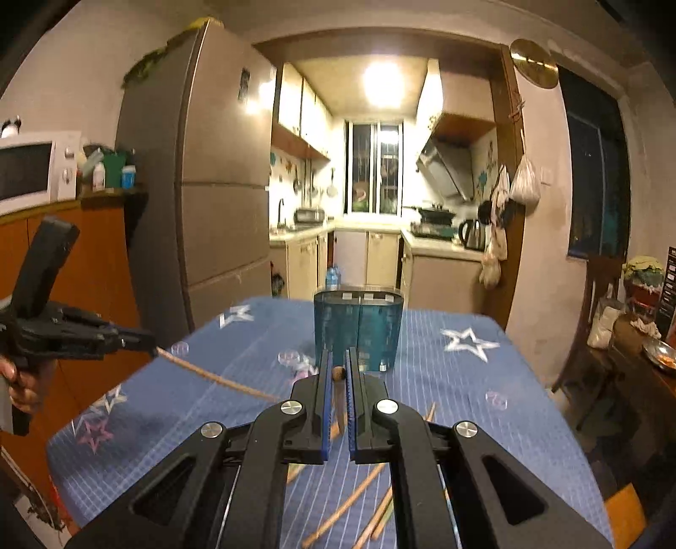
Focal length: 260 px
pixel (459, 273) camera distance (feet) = 4.8
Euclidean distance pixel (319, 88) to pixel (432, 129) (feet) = 4.5
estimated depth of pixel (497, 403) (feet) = 1.1
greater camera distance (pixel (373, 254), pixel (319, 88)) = pixel (373, 254)
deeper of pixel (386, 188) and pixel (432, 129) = pixel (386, 188)
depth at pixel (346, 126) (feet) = 10.0
